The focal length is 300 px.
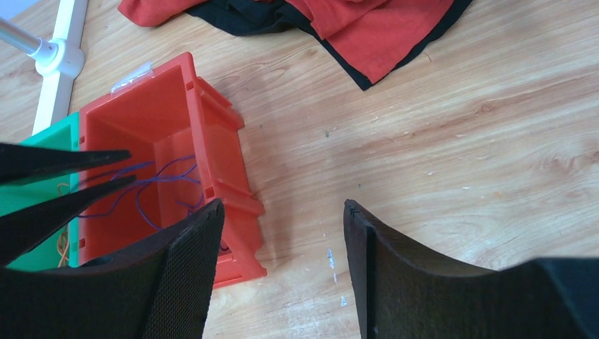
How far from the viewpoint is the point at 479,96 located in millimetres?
231

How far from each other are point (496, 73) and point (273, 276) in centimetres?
23.8

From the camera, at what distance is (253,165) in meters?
0.283

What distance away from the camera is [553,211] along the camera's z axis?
0.643 feet

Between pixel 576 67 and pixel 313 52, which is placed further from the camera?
pixel 313 52

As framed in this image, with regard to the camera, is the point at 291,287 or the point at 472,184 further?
the point at 291,287

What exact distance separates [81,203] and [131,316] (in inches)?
5.21

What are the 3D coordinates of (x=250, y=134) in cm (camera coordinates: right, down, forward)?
(-4.5, -3.2, 29.4)

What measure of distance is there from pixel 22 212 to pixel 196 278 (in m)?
0.098

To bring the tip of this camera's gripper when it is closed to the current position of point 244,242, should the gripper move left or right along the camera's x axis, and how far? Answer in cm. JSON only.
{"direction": "left", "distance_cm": 3.1}

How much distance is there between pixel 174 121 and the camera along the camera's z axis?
305 mm

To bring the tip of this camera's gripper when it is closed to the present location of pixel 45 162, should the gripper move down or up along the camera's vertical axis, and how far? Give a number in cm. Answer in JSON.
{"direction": "up", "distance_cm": 2.2}

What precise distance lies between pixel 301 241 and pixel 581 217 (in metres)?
0.187

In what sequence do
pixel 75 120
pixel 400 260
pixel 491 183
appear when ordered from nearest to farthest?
1. pixel 400 260
2. pixel 491 183
3. pixel 75 120

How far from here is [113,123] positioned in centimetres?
28.3

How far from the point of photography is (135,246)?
3.55 inches

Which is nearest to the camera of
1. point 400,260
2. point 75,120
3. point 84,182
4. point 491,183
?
point 400,260

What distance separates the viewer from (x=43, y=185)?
322 mm

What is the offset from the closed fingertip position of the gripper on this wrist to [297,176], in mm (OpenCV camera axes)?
(7, -12, 116)

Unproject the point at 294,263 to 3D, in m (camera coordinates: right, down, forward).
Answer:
(-0.002, 0.077, 0.246)

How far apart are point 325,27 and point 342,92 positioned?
0.187ft

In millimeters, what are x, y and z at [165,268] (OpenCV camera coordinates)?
(-36, 27, 82)

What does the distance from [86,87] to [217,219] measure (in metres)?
0.393

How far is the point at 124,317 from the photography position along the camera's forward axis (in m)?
0.064

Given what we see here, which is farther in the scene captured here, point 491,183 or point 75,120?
point 75,120

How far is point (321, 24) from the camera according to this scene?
0.255 m

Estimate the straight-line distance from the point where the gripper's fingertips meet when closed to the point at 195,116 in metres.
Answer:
0.113
